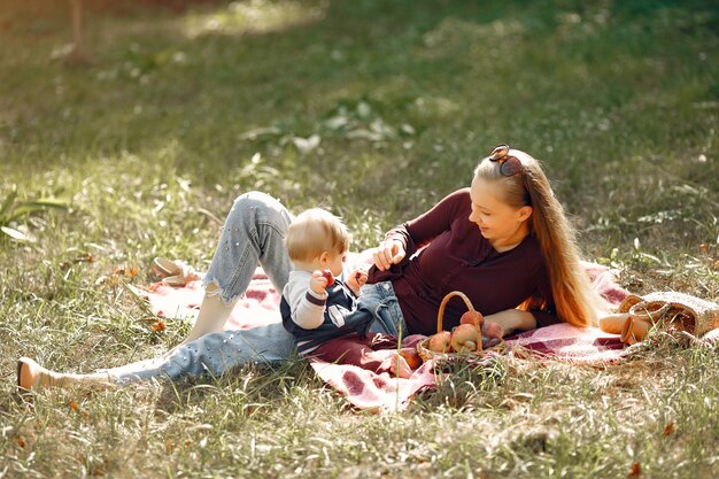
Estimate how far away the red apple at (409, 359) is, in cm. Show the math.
Edge pixels: (403, 348), (417, 368)
Actual span ≈ 10.0 cm
Span in the image = √((417 − 403)² + (368 − 348)²) = 24 px
Focal length ≈ 970 px
Depth = focal length × actual span / span in the image = 970 × 10.0 / 24 = 404.2 cm
